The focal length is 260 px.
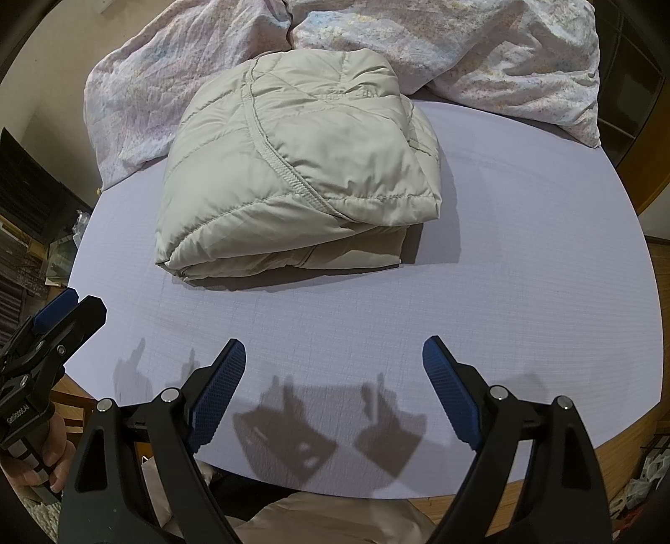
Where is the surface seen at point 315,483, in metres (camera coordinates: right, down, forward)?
(-0.017, 0.193, 0.185)

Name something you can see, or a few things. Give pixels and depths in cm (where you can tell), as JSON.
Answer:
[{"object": "quilt", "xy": [503, 55]}, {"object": "sheet", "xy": [503, 251], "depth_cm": 22.1}, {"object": "jacket", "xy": [293, 168], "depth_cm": 17.3}]

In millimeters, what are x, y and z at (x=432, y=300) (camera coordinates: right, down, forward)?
(89, 21, 222)

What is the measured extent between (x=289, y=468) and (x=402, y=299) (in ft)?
0.636

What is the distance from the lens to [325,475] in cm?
18.8

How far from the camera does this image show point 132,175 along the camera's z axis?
0.415 m

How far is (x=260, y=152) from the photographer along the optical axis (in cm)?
18.1

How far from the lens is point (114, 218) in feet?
1.206

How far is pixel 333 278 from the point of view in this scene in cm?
24.5

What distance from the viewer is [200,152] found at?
0.681 feet

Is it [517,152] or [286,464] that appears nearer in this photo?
[286,464]

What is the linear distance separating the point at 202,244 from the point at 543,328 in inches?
12.67

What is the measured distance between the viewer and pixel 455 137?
0.951 ft

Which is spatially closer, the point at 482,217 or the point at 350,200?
the point at 350,200

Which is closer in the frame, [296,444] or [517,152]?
[296,444]

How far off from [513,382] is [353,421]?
0.150 meters

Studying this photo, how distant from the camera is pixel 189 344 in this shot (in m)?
0.236

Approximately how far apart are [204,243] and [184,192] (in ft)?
0.186
